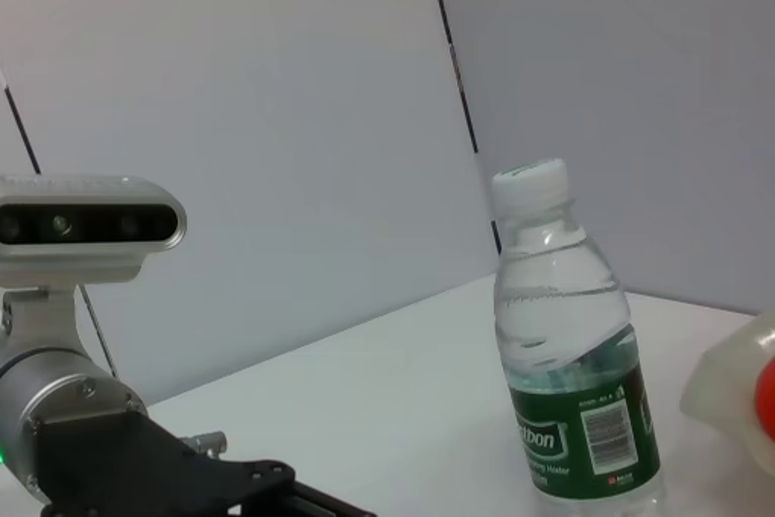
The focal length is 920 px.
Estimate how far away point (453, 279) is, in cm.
92.7
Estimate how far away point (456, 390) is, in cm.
67.3
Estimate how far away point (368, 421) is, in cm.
66.1
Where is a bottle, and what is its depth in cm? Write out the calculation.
Pixel: (572, 382)
Endpoints: (505, 372), (636, 340)
Apparent span = √((636 − 505)² + (372 − 340)²) = 135 px
True span ≈ 5.8 cm
Depth = focal length × true span ÷ apparent span = 920 × 5.8 ÷ 135 = 39.5 cm
